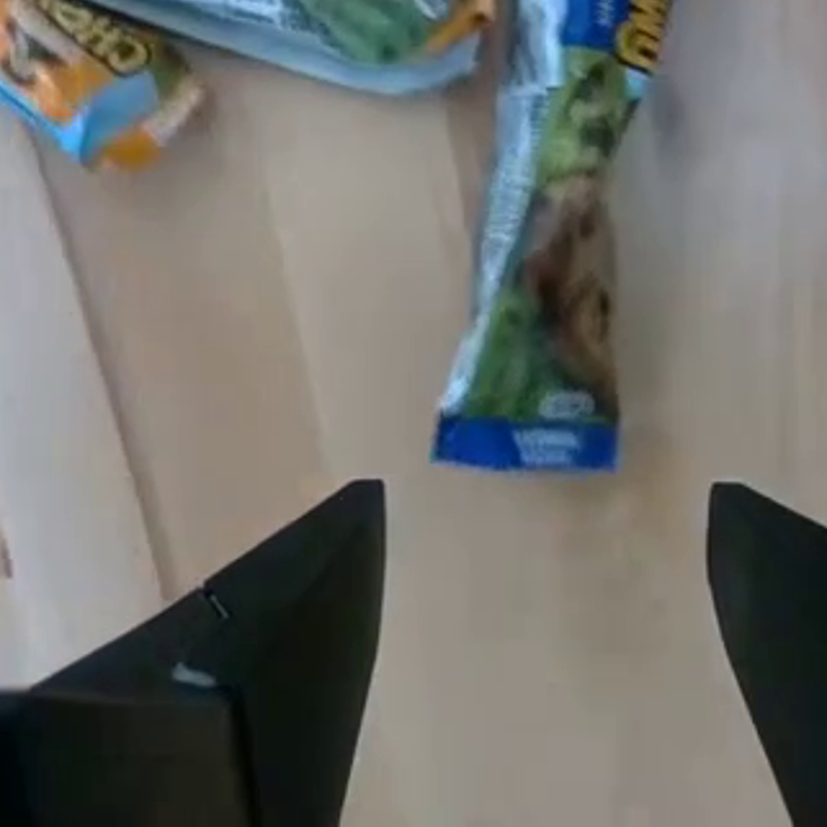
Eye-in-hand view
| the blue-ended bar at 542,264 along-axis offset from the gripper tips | 2.7 inches. |
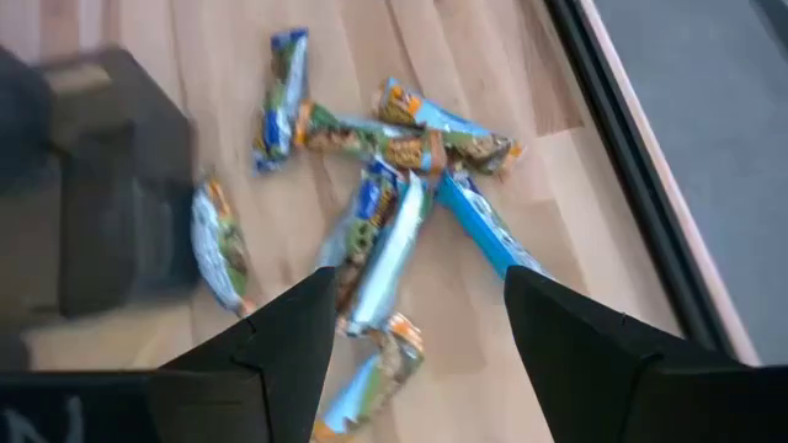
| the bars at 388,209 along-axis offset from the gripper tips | 7.8 inches. |
